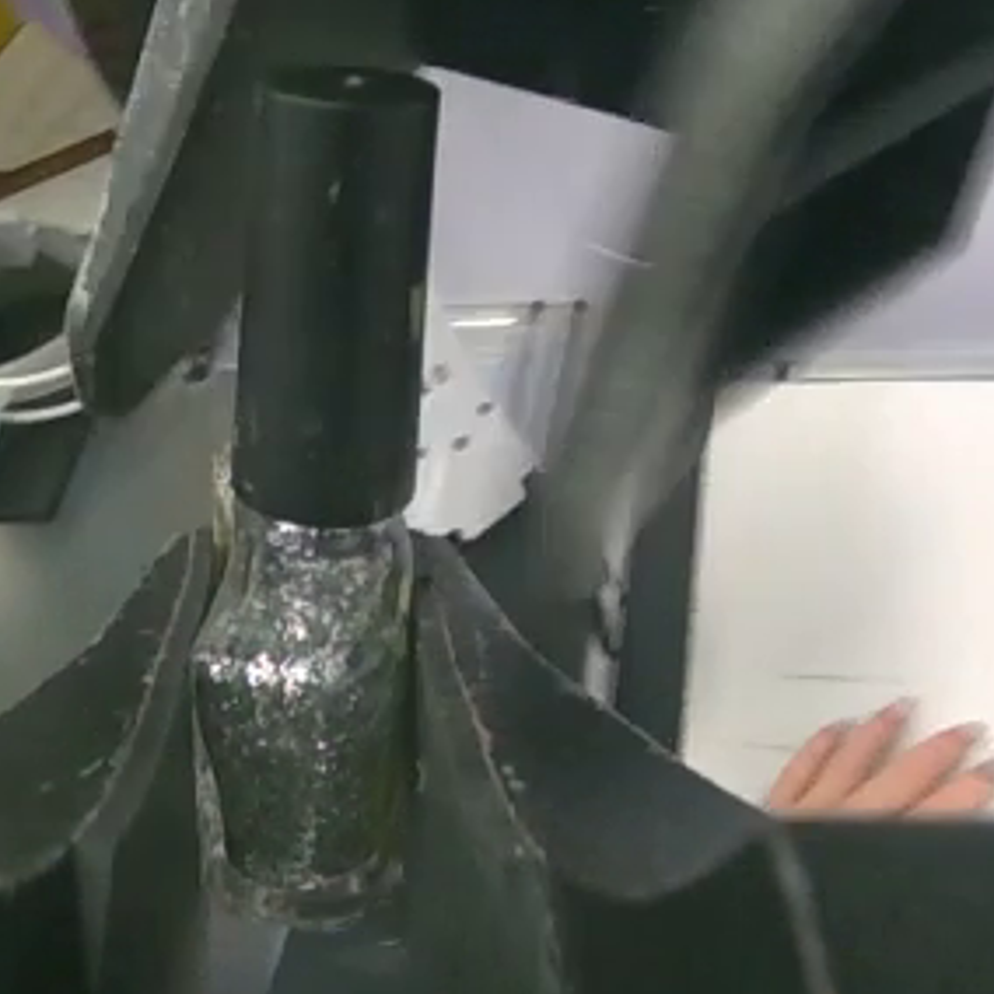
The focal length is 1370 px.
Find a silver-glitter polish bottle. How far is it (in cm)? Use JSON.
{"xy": [309, 740], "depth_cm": 10.7}
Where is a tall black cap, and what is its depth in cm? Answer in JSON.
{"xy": [337, 302], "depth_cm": 10.5}
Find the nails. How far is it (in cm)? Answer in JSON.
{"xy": [901, 715], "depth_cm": 60.9}
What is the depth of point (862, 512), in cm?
70.9
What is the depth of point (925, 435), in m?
0.737
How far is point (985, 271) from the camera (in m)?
0.798
